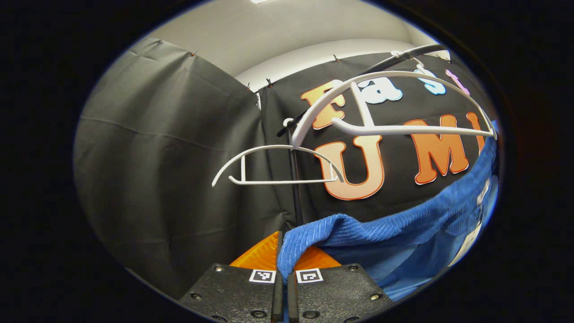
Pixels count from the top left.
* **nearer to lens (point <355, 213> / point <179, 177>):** point <179, 177>
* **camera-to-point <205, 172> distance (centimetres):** 46
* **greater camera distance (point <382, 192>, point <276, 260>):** point <382, 192>
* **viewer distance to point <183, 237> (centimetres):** 29
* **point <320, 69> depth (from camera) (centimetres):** 71
